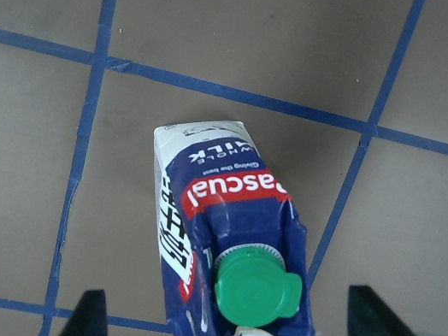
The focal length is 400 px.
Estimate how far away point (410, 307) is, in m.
0.405
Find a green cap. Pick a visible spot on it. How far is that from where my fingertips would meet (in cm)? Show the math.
Where the fingertips would meet: at (224, 297), depth ≈ 16.0 cm
Green cap: at (256, 291), depth ≈ 15.6 cm
Ahead = object depth - fingertip depth = 15.6 - 16.0 = -0.4 cm
Right of the fingertips ≈ 1.2 cm
Down from the fingertips ≈ -0.4 cm
Distance = √(ahead² + right² + down²) = √((-0.4)² + 1.2² + (-0.4)²) = 1.3 cm
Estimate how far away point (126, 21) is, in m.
0.297
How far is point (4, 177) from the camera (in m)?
0.325
